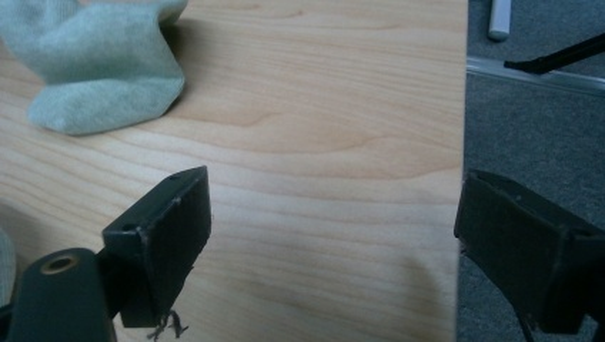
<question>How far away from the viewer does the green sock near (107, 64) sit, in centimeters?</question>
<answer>15.0 centimeters</answer>
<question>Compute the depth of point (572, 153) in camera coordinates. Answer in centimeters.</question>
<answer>82.8 centimeters</answer>
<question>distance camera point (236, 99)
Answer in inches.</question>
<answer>6.5 inches</answer>
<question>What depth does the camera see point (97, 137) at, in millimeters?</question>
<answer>152 millimeters</answer>
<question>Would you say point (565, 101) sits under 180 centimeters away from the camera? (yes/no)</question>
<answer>yes</answer>
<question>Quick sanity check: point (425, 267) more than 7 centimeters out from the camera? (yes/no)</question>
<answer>yes</answer>
